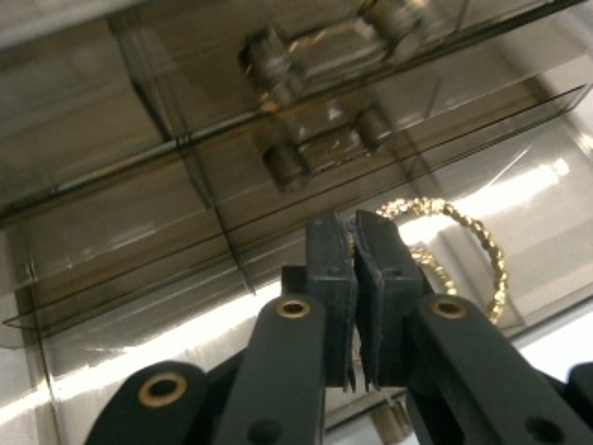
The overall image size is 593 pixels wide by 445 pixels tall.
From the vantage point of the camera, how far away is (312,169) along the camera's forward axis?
0.344 feet

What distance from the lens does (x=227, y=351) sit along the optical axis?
0.137 m

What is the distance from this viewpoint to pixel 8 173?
3.11 inches

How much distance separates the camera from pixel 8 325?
0.461ft

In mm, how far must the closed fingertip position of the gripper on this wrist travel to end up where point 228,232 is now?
56

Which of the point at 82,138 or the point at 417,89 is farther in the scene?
the point at 417,89

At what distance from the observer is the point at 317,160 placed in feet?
0.346

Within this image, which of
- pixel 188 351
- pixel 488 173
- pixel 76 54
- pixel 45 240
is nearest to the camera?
pixel 76 54

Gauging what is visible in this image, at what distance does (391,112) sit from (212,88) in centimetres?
5.5

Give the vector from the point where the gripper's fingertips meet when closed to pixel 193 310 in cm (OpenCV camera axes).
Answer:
(-4.9, 2.5, 3.0)

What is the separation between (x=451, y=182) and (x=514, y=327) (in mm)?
58

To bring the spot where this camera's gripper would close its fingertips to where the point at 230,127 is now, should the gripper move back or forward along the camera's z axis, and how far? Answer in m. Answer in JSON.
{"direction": "back", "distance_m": 0.019}

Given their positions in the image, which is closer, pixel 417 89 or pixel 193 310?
pixel 417 89

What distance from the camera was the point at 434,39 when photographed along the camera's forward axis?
0.097 m

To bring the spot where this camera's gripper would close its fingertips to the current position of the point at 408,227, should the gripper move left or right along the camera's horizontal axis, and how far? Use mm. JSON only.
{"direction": "right", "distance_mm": 29}

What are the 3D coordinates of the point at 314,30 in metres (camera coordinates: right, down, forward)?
(0.003, -0.037, 0.076)

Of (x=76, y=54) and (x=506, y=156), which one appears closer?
(x=76, y=54)

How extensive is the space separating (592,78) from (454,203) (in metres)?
0.092

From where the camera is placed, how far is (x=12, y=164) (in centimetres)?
7.8

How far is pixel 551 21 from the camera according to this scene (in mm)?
111

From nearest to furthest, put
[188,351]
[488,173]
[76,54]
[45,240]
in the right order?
[76,54]
[45,240]
[188,351]
[488,173]

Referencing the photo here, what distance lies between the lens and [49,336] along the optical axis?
0.141m

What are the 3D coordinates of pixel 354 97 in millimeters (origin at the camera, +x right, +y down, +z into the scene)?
(15, -32, 102)

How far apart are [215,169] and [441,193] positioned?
0.308ft

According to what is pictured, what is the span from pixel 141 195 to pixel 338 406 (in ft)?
0.279

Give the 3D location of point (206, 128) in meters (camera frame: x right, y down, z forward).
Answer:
(-0.020, -0.021, 0.091)

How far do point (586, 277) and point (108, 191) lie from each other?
0.513ft
